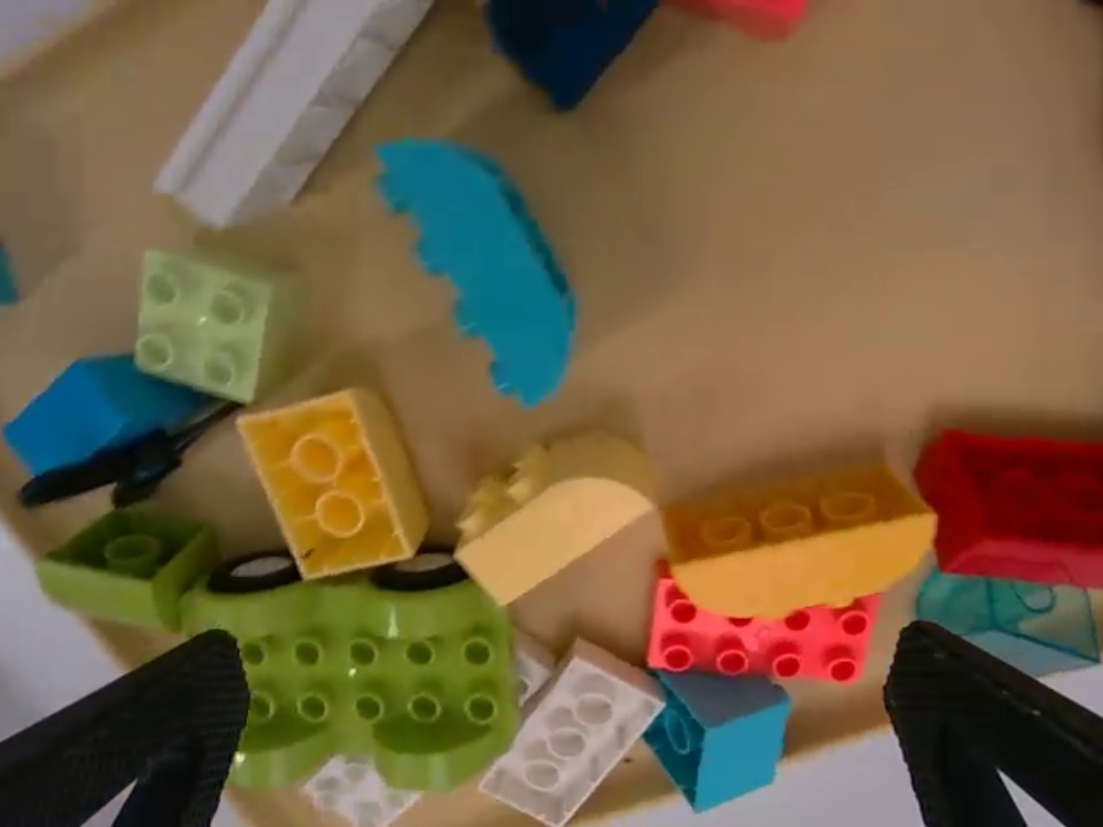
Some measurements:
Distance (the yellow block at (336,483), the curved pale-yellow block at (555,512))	60 mm
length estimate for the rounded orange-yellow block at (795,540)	64 mm
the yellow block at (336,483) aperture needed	37 mm
